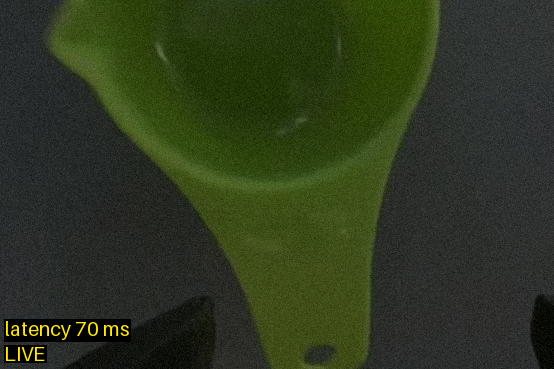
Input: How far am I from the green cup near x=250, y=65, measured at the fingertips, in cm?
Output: About 9.1 centimeters from the green cup near x=250, y=65.
